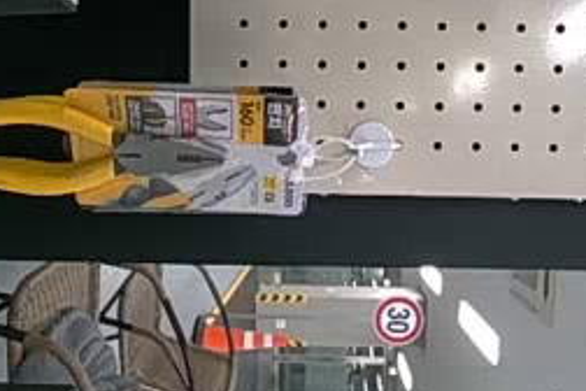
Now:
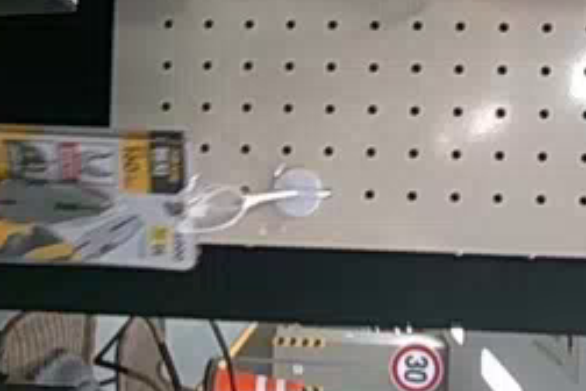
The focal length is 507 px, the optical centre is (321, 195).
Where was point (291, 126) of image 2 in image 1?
[365, 82]
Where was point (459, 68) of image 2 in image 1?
[521, 27]
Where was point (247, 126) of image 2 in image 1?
[323, 83]
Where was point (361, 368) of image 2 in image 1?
[344, 321]
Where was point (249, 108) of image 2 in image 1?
[325, 65]
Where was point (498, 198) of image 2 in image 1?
[554, 148]
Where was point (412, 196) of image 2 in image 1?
[476, 147]
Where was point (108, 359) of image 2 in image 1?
[111, 317]
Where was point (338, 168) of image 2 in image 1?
[409, 122]
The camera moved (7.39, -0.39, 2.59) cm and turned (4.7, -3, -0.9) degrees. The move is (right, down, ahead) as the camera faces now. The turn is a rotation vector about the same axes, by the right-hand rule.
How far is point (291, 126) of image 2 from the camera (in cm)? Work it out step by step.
Same point in image 1: (365, 82)
Lens distortion: small
Corrected for the turn = (365, 82) rotated by (-4.7, 3, 0.9) degrees = (392, 125)
Parallax in x = 392 - 291 = 101 px
Pixels from centre = 392 - 321 = 71 px
Depth = (focal length · move right - pixels from centre · move ahead) / parallax = (507 · 7.39 - 71 · 2.59) / 101 = (3746.73 - 183.89) / 101 = 3562.84 / 101 = 35.3 cm
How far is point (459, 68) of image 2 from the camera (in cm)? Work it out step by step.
Same point in image 1: (521, 27)
Lens distortion: small
Corrected for the turn = (521, 27) rotated by (-4.7, 3, 0.9) degrees = (550, 72)
Parallax in x = 550 - 459 = 91 px
Pixels from centre = 550 - 321 = 229 px
Depth = (focal length · move right - pixels from centre · move ahead) / parallax = (507 · 7.39 - 229 · 2.59) / 91 = (3746.73 - 593.11) / 91 = 3153.62 / 91 = 34.7 cm
